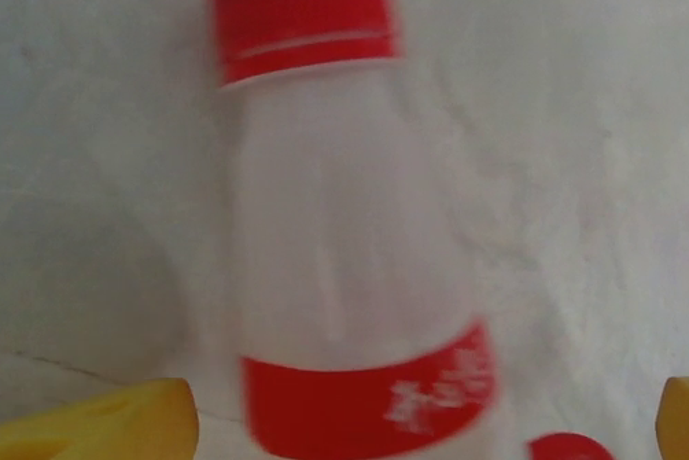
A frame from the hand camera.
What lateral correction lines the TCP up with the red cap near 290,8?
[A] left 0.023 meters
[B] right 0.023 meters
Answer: A
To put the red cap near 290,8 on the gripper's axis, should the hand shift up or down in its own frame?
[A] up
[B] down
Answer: A
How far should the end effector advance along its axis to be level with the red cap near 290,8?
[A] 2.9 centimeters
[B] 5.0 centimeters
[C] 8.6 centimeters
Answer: A
